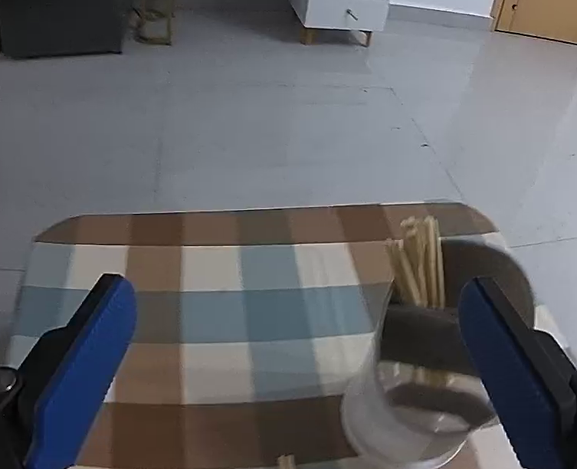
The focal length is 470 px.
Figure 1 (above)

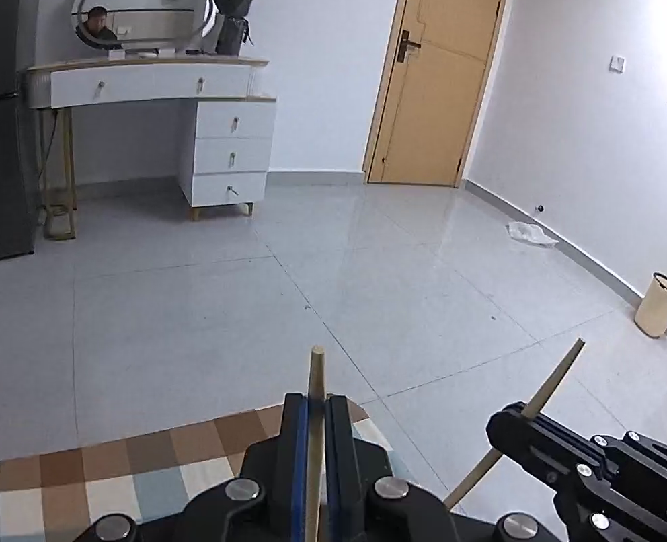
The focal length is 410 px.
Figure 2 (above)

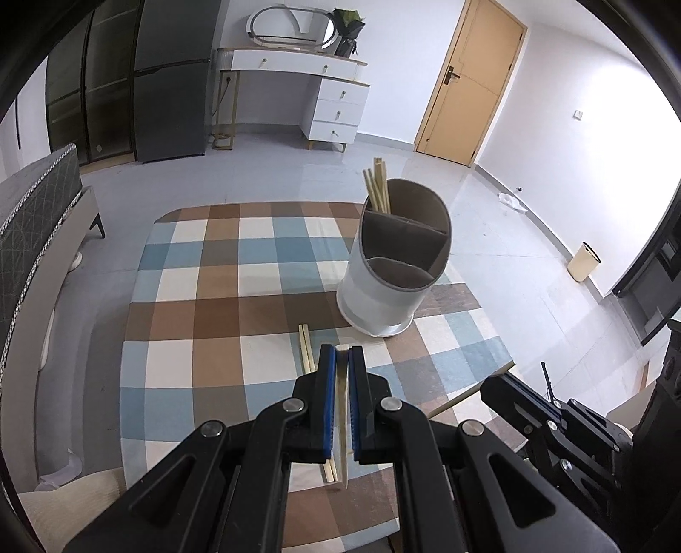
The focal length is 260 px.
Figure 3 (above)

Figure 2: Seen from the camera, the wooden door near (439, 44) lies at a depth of 2.3 m.
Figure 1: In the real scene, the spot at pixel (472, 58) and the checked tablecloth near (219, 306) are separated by 1.9 m, point to point.
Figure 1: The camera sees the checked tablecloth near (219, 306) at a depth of 0.5 m.
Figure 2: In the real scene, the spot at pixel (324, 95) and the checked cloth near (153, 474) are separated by 2.2 m, point to point.
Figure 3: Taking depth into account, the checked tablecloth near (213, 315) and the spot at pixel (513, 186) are 3.0 m apart.
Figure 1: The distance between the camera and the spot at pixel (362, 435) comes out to 0.4 m.
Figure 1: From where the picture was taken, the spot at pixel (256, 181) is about 1.2 m away.
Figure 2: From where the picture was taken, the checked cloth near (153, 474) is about 0.4 m away.
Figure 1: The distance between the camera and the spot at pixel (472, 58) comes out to 1.9 m.
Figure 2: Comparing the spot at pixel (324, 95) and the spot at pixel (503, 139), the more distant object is the spot at pixel (503, 139).
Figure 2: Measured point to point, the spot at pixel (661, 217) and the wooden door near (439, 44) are 1.7 m apart.
